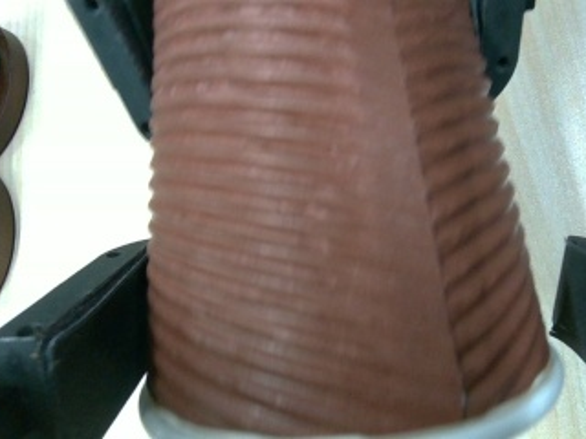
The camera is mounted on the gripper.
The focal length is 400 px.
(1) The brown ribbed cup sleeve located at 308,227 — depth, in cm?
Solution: around 6.3 centimetres
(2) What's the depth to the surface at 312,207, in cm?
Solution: around 6.3 centimetres
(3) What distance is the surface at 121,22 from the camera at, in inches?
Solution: around 3.4 inches
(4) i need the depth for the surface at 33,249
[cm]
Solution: around 25.2 centimetres
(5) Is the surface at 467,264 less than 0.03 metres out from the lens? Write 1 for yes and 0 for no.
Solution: 0
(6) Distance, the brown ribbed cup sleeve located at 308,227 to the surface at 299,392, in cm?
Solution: around 2.6 centimetres
